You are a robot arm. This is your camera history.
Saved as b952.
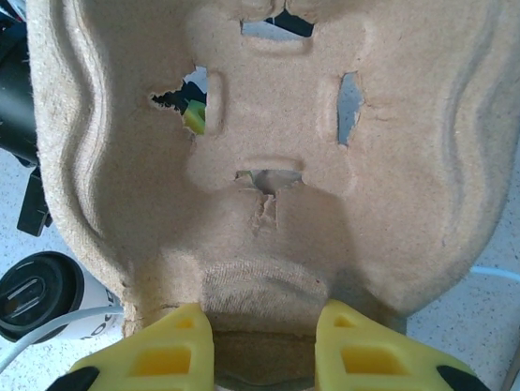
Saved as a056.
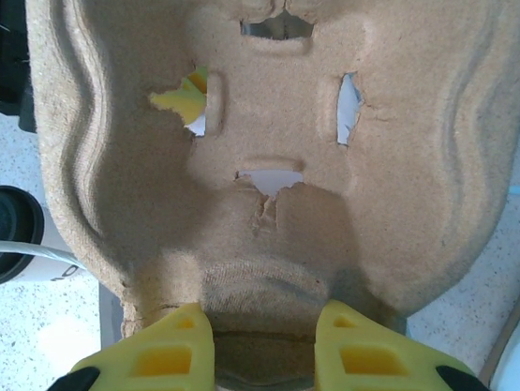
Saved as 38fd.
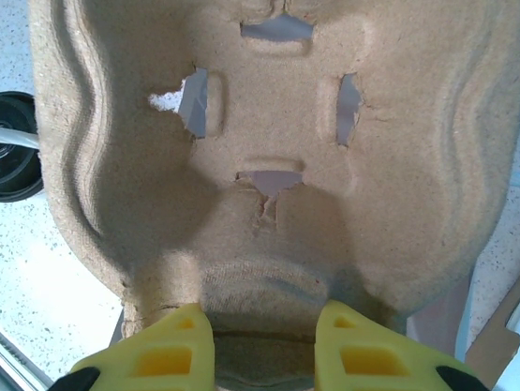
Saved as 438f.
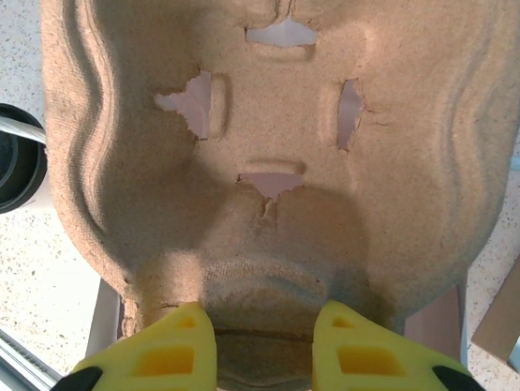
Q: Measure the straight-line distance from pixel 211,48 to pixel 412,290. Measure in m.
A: 0.086 m
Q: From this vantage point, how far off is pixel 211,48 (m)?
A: 0.108 m
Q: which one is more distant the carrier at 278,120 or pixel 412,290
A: the carrier at 278,120
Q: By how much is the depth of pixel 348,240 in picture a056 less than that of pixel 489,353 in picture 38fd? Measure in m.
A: 0.214 m
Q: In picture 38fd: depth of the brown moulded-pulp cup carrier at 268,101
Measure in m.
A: 0.116 m
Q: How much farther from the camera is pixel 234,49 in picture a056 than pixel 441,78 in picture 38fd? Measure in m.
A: 0.028 m
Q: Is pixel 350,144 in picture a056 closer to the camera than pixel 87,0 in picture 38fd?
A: no
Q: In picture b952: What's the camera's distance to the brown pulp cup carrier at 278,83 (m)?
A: 0.115 m
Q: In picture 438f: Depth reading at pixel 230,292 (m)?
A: 0.087 m
